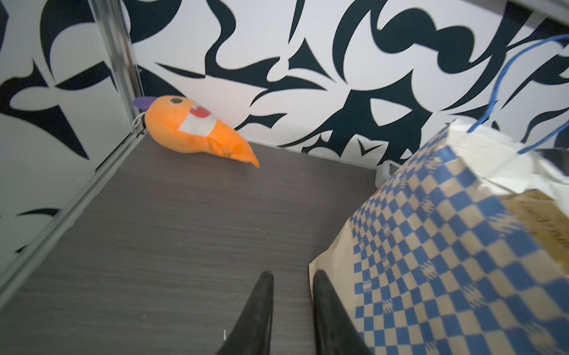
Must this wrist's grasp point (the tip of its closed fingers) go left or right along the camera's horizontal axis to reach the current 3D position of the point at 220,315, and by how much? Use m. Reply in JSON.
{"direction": "left", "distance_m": 0.095}

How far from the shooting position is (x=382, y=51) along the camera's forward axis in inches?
16.49

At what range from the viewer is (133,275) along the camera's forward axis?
0.880 ft

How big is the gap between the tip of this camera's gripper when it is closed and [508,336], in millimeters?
132

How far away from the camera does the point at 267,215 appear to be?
1.260 feet

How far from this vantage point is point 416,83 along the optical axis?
0.464m

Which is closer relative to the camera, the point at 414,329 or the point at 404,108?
the point at 414,329

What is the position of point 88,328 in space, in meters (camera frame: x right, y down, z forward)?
(-0.232, 0.169, 0.226)

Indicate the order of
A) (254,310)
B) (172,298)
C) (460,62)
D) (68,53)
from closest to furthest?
(254,310), (172,298), (68,53), (460,62)

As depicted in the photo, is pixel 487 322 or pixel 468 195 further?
pixel 468 195

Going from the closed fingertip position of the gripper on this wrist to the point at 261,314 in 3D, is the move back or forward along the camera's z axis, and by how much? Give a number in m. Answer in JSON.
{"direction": "back", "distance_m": 0.027}

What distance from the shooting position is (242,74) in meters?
0.442

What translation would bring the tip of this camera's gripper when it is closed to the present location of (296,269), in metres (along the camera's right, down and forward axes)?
(0.008, 0.104, 0.236)

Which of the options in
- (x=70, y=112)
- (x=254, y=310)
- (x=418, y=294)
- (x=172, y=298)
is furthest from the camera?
(x=70, y=112)

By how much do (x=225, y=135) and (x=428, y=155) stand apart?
0.358 m

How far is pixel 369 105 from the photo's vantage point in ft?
1.631

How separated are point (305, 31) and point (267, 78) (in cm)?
11.7

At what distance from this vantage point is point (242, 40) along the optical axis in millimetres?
399

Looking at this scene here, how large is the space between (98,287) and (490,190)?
0.418 m

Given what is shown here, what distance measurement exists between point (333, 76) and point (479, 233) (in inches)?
15.64

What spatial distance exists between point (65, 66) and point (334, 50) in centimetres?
46.6

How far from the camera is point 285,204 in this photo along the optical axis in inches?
16.23

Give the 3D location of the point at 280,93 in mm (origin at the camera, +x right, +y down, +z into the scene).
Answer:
(-27, -171, 473)

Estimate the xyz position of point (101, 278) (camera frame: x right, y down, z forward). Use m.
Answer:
(-0.248, 0.132, 0.258)

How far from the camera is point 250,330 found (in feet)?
0.200

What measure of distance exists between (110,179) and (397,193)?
1.487ft
